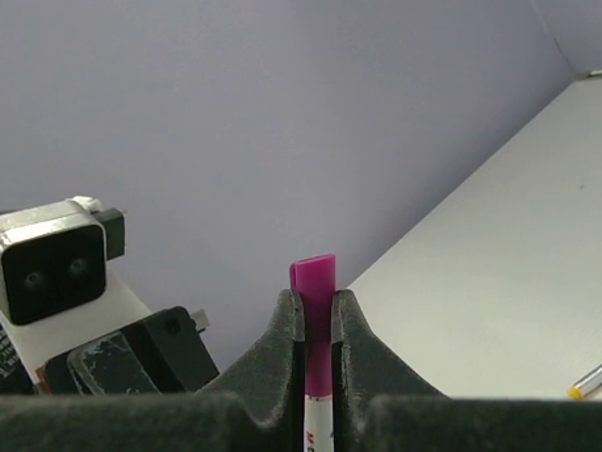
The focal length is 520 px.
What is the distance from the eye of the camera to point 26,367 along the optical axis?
0.693 ft

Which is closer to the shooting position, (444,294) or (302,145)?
(444,294)

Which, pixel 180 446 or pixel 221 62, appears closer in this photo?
pixel 180 446

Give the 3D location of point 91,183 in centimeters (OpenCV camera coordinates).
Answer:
(-28.0, -5.7, 70.4)

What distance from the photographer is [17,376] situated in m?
0.259

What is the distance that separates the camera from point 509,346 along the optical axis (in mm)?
457

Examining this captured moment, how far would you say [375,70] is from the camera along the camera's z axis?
2.490 ft

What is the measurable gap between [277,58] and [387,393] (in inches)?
27.62

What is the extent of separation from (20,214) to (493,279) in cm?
47.1

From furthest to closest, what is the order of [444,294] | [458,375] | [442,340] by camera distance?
[444,294] > [442,340] > [458,375]

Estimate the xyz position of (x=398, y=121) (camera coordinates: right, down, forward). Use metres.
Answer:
(0.149, -0.157, 0.781)

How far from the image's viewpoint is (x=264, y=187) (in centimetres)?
75.6

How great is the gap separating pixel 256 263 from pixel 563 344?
0.459 metres

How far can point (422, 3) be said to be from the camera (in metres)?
0.755

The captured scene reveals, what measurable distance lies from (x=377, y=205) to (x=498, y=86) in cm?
27.0

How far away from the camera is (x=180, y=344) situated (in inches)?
8.67

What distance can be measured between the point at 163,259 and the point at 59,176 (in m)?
0.174

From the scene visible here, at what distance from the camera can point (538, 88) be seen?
2.691 ft

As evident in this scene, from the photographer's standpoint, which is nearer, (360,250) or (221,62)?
(221,62)

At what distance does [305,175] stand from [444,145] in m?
0.227

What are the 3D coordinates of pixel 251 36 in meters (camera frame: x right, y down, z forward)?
(-0.066, -0.258, 0.714)

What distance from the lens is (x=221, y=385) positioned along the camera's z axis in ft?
0.268

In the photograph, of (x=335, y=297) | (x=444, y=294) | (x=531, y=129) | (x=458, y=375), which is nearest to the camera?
(x=335, y=297)
